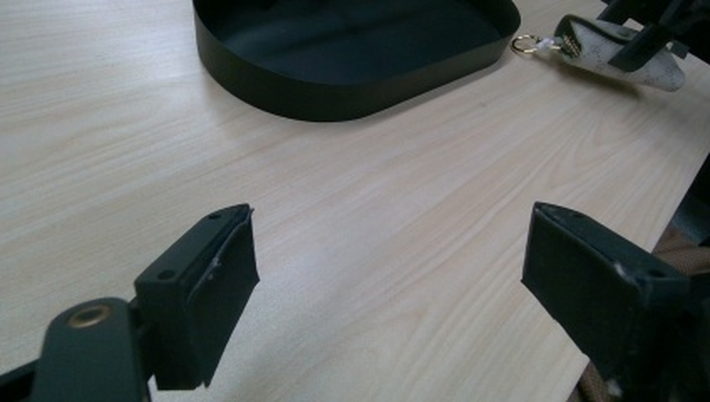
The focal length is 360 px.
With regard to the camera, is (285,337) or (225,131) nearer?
(285,337)

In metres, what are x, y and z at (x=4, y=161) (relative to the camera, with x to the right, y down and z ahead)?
(-0.160, -0.018, 0.165)

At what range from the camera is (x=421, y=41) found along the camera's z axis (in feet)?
1.033

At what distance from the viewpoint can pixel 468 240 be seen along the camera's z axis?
202 millimetres

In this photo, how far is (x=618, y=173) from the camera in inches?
10.81

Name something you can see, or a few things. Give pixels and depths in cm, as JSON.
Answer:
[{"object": "tray", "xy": [335, 51], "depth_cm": 27.6}, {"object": "pouch", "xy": [593, 52], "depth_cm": 32.3}]

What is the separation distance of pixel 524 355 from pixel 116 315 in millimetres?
171

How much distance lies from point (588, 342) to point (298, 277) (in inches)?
4.66

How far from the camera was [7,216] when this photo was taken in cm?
15.1

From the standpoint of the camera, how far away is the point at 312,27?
11.22 inches

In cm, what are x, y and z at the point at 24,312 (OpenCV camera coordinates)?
(-12.2, 4.1, 13.3)

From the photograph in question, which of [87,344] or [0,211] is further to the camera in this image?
[0,211]

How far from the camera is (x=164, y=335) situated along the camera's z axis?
0.214 ft

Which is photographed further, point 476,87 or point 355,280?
point 476,87

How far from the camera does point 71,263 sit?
14.6 cm

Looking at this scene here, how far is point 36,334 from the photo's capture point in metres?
0.130

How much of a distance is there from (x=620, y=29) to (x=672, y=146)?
11.8 cm

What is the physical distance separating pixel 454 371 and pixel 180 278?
13.5 cm
